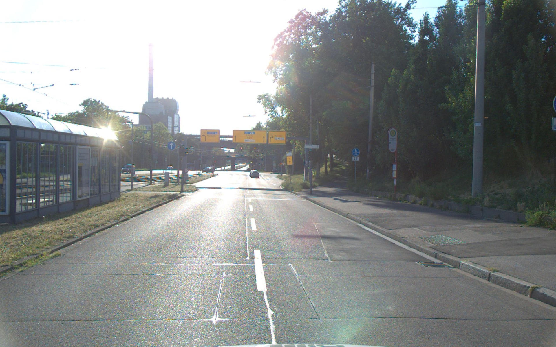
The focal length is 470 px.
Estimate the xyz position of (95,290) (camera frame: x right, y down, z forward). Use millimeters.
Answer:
(-2343, 1433, 5848)

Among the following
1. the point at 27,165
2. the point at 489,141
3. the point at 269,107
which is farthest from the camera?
the point at 269,107

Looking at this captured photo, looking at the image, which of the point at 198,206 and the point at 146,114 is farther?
the point at 146,114

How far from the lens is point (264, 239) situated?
34.2 feet

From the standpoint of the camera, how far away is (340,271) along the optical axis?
7.31 m

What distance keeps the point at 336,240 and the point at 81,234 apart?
5.64 metres

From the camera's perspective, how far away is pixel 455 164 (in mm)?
24364

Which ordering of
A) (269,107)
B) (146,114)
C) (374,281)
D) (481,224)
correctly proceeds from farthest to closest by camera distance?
(269,107)
(146,114)
(481,224)
(374,281)

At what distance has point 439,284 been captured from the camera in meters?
6.64

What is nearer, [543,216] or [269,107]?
[543,216]

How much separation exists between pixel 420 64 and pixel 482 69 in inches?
380

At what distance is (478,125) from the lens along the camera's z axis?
16.9 metres

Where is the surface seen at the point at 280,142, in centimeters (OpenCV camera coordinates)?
(-31, -357, 6221)

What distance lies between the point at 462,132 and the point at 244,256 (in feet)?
48.7

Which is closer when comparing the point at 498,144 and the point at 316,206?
the point at 498,144

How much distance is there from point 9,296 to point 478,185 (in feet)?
50.7

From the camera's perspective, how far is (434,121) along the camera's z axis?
24331 mm

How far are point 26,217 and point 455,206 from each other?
1375 centimetres

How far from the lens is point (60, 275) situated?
6.58 meters

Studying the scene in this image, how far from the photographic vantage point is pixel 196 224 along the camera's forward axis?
42.9 ft

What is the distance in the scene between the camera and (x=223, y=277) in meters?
6.80

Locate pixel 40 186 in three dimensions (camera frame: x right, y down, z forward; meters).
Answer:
(-7.16, 0.44, 13.81)

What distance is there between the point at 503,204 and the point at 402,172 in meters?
14.5
